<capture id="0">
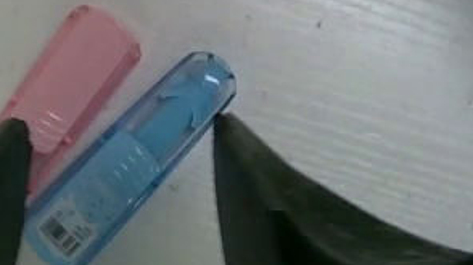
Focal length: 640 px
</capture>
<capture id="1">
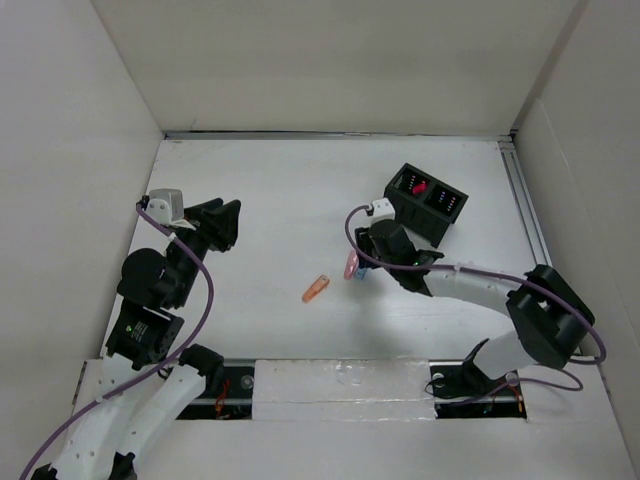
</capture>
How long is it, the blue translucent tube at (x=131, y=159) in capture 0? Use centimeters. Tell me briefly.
Somewhere around 9 cm.
